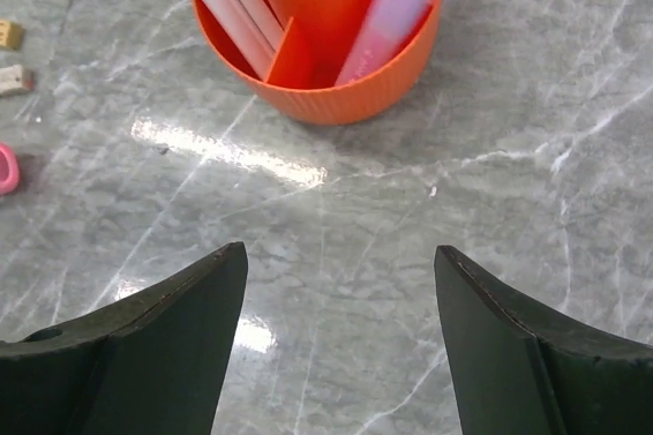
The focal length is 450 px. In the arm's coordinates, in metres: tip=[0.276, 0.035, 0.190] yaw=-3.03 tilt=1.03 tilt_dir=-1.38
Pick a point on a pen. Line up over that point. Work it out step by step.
Pen: pixel (220, 1)
Going straight down, the gripper lands at: (382, 260)
Offset right in the picture ≈ -0.084 m
Offset up in the picture ≈ 0.146 m
Picture right, in the arm's axes = (cos(yaw), sin(yaw)) = (cos(-3.03), sin(-3.03)) = (-0.994, -0.111)
Picture up, in the arm's axes = (-sin(yaw), cos(yaw)) = (0.111, -0.994)
Move = offset right × picture right + offset up × picture up = -0.084 × (-0.994, -0.111) + 0.146 × (0.111, -0.994) = (0.100, -0.136) m
Goal = tip + move = (0.276, 0.035) + (0.100, -0.136) = (0.376, -0.101) m
Length of the move = √(0.100² + (-0.136)²) = 0.169 m
Lined up before moving (within 0.02 m)? 0.169 ≥ 0.02, so no
